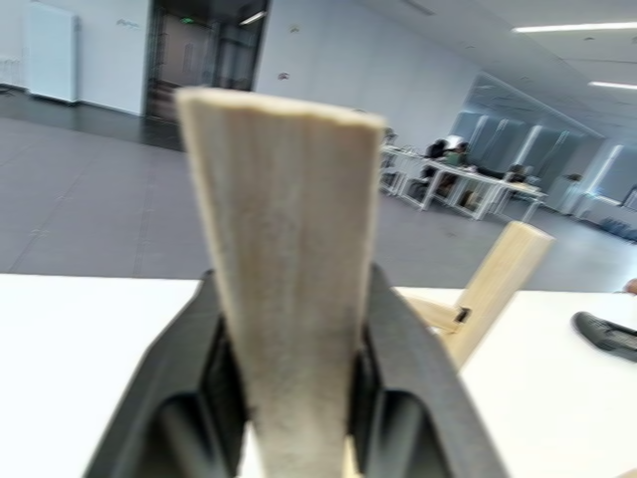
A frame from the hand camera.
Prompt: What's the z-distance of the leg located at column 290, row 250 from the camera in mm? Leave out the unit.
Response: 53

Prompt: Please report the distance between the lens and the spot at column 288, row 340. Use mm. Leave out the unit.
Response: 58

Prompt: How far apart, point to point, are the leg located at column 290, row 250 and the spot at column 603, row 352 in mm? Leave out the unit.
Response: 860

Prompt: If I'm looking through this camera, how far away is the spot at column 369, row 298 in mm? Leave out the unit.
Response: 65

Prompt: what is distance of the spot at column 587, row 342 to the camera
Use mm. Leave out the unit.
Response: 653

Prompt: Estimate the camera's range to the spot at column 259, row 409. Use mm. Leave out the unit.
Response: 67

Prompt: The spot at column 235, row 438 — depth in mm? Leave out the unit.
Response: 66

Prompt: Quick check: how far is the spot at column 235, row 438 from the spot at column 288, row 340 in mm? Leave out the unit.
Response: 27

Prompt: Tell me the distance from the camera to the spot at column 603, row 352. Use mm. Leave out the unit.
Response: 626

